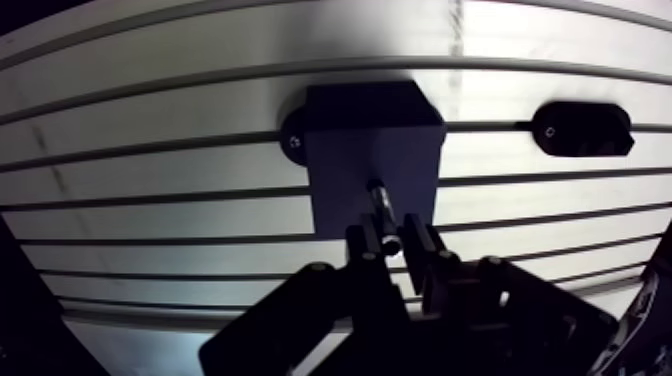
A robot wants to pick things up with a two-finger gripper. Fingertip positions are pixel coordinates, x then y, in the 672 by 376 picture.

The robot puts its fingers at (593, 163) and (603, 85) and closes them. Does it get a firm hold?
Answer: Yes

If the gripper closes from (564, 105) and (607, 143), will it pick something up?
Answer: No

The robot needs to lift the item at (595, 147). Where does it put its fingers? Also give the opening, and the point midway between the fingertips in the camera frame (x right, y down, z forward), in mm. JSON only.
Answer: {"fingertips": [[576, 161], [599, 87]], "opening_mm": 68, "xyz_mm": [216, -53, 253]}

